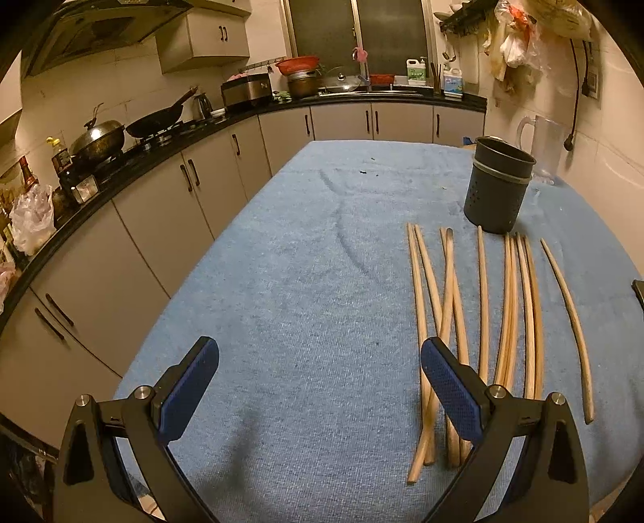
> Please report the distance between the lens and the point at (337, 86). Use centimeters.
157.0 centimeters
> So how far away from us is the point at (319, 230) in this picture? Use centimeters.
28.1 centimeters
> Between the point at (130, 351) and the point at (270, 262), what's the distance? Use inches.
31.1 inches
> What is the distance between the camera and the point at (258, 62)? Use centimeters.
146.2 centimeters
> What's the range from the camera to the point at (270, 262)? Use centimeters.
24.7 centimeters
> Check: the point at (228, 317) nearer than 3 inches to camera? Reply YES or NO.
NO
